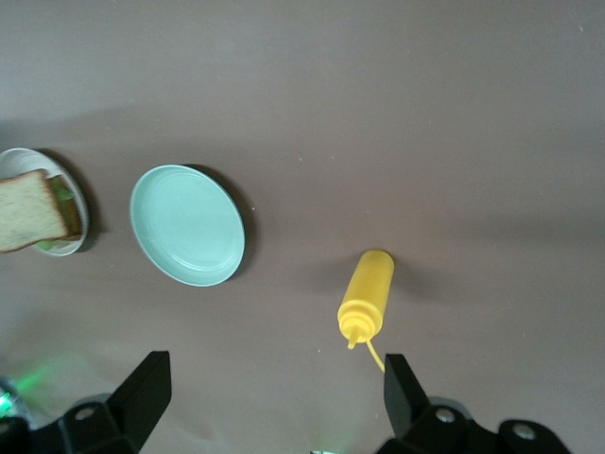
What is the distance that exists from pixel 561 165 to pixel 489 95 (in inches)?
4.29

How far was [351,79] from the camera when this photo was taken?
0.428m

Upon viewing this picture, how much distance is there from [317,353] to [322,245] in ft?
0.641

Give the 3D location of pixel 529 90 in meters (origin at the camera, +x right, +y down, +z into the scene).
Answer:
(0.234, -0.144, 0.377)

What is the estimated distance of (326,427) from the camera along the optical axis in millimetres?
654

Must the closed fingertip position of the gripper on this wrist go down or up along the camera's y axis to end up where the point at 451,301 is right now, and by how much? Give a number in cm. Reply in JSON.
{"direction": "down", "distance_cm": 3.8}

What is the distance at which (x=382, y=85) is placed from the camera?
16.53 inches

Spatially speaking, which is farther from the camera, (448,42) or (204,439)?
(204,439)

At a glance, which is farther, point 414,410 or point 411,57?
point 411,57

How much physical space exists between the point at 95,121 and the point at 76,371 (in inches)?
24.09

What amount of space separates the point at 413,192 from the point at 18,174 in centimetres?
68.3

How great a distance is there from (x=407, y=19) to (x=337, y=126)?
136 mm

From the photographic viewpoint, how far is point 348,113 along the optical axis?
0.443 metres

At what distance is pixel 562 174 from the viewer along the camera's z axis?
39.5 centimetres

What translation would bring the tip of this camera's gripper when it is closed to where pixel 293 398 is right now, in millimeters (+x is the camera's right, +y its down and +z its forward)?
(-10, 246, 490)

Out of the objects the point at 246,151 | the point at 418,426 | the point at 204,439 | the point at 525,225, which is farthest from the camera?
the point at 204,439

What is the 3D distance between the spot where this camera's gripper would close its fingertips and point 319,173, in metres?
0.347

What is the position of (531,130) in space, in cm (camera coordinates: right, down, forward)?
(24.3, -10.6, 38.9)

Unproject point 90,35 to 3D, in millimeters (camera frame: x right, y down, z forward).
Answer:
(-306, -276, 517)

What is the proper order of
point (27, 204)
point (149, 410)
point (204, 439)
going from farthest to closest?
point (204, 439) > point (27, 204) > point (149, 410)

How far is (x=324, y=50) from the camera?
42.6 cm

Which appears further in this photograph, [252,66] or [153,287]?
[153,287]

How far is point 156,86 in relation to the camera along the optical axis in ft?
1.682

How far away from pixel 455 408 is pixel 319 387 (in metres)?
0.563

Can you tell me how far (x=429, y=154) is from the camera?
1.414 ft

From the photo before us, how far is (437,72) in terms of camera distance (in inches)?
15.63

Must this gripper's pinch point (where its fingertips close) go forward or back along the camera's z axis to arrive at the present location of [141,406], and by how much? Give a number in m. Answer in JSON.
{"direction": "back", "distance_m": 0.042}
